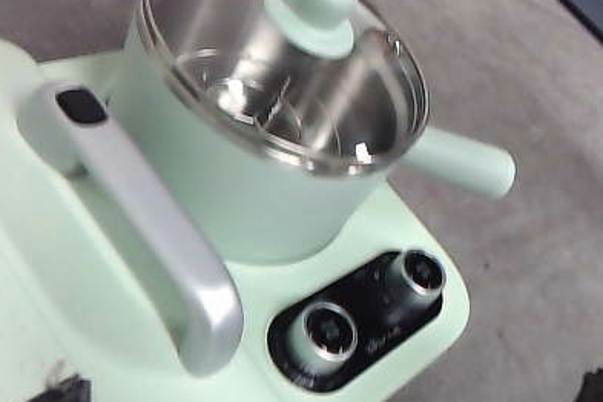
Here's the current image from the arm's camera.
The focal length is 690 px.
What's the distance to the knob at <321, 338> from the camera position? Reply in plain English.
The knob at <321, 338> appears at a camera distance of 35 centimeters.

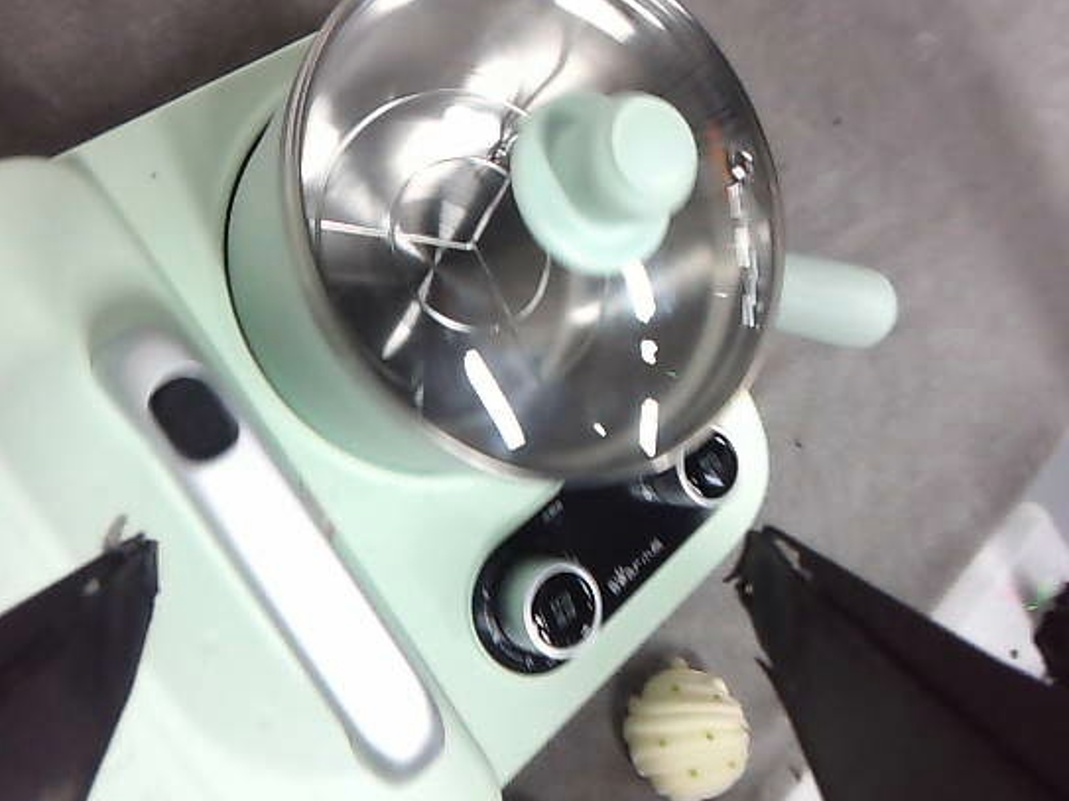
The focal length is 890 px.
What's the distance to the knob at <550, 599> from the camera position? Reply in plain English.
The knob at <550, 599> appears at a camera distance of 31 centimeters.

